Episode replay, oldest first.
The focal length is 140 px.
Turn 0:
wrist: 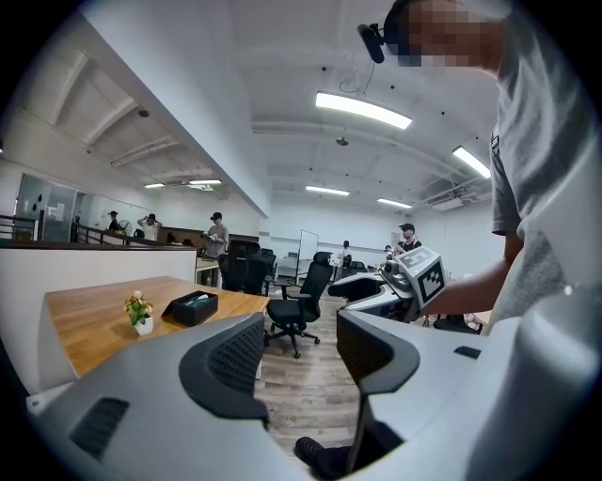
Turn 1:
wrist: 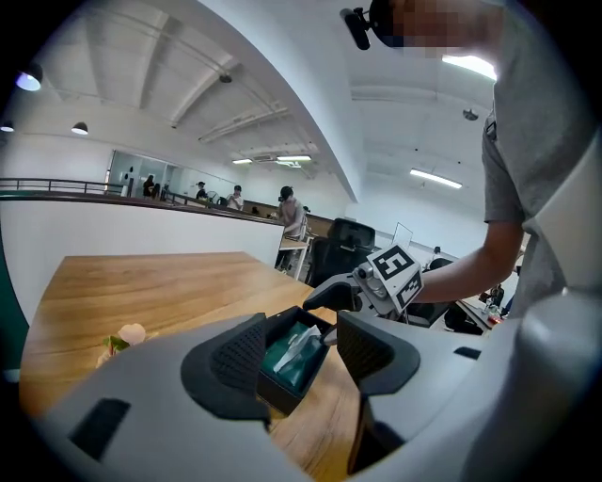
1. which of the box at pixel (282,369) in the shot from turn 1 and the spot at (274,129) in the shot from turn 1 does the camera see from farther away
the spot at (274,129) in the shot from turn 1
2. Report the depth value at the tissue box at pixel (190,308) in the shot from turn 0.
~0.46 meters
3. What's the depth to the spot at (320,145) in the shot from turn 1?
~1.69 meters
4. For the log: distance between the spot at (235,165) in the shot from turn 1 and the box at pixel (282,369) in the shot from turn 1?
~7.08 meters
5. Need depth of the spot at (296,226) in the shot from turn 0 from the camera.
~5.07 meters
